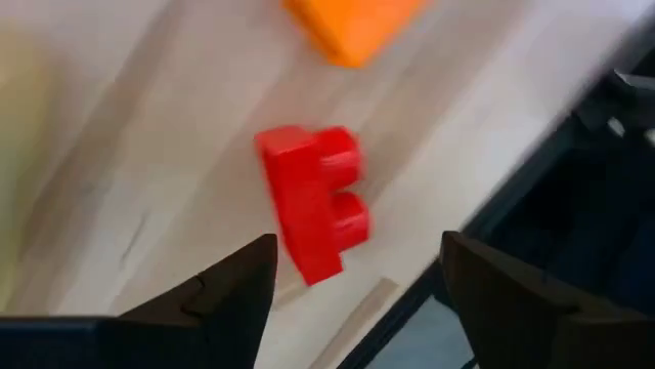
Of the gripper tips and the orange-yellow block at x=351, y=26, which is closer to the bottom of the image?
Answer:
the gripper tips
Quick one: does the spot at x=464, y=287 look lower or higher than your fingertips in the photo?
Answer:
lower
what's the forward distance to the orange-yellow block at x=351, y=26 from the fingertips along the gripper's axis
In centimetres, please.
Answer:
2
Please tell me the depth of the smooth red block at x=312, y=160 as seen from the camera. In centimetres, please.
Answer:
12
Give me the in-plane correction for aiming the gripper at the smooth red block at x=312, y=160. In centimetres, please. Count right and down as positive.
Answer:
[-2, -2]
